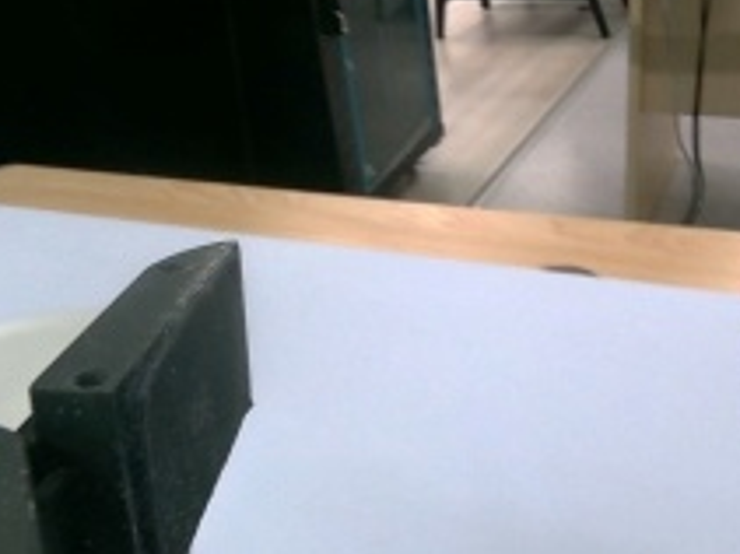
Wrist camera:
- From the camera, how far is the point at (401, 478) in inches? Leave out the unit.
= 11.5
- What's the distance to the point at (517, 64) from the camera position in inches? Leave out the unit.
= 114.4
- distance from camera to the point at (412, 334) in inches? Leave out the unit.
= 14.6
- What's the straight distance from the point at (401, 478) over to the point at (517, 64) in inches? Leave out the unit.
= 111.1
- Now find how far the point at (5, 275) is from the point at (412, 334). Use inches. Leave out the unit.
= 10.6
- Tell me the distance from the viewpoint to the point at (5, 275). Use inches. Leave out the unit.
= 19.1
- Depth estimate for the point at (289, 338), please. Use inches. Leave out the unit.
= 15.3
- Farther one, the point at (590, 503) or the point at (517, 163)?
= point at (517, 163)
